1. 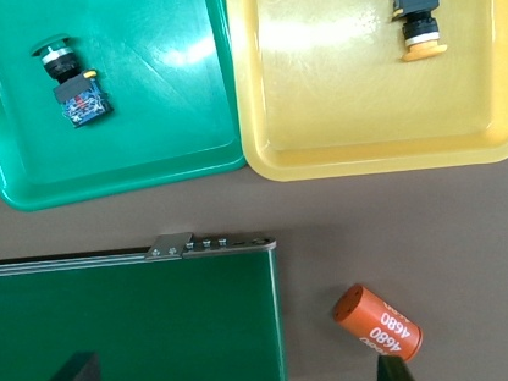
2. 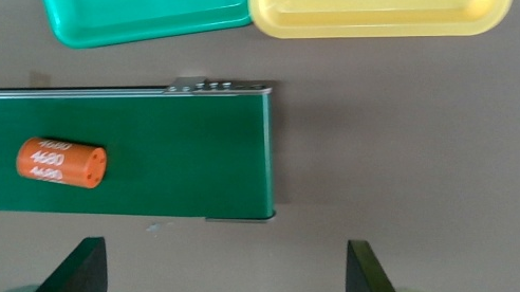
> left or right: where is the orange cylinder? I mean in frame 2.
Left
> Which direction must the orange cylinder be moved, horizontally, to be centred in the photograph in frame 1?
Left
